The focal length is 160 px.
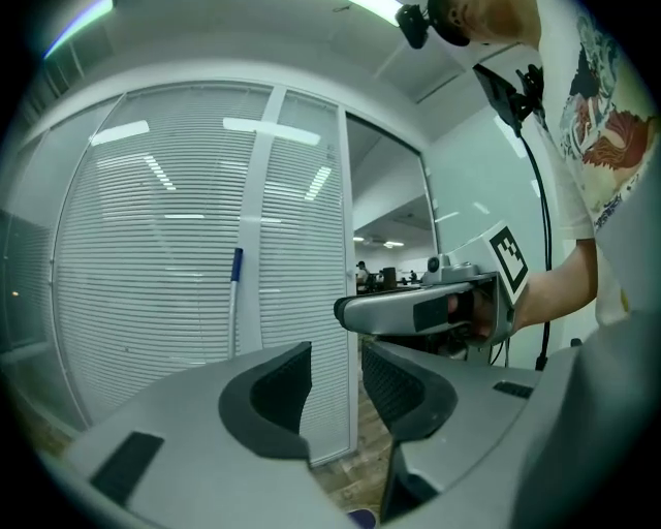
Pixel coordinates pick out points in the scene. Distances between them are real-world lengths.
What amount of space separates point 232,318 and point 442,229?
1.615 metres

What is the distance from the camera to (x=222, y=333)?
0.505 m

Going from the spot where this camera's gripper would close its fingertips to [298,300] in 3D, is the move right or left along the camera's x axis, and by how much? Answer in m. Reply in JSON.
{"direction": "left", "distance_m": 0.161}

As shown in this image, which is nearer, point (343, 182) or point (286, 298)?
point (286, 298)

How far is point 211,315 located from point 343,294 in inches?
23.20

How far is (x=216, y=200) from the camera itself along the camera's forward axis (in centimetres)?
54.6

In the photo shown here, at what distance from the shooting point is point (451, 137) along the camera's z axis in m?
0.978

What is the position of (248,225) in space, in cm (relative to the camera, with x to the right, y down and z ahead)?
(-35.6, -15.6, 59.4)

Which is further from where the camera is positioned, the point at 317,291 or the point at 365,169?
the point at 365,169

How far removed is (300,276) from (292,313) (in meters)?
0.166

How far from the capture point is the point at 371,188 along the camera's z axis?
9.324 feet

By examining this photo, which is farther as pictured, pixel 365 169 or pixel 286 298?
pixel 365 169

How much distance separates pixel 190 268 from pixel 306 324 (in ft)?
1.771

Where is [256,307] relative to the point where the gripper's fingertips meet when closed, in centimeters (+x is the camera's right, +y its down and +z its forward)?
(-31.7, 12.4, 46.6)

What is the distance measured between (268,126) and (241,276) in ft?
2.663

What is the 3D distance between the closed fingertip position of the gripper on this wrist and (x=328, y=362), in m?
0.722

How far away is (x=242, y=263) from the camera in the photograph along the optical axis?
57.0cm

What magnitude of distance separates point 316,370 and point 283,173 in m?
0.974

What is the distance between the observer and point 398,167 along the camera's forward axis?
218.8cm

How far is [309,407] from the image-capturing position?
1.989 feet

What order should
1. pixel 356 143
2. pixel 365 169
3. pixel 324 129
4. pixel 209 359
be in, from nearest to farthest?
pixel 209 359
pixel 324 129
pixel 356 143
pixel 365 169

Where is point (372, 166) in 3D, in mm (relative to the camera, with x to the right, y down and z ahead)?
(765, -1917, 2769)

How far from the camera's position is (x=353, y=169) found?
132.86 inches

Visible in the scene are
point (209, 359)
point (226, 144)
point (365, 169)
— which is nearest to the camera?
point (209, 359)

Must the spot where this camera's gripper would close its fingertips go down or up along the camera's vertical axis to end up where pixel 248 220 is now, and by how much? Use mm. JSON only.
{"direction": "up", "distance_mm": 232}

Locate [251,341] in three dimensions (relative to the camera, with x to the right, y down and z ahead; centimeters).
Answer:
(-33.1, 31.5, 54.6)

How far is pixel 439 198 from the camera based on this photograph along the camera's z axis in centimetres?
121.6
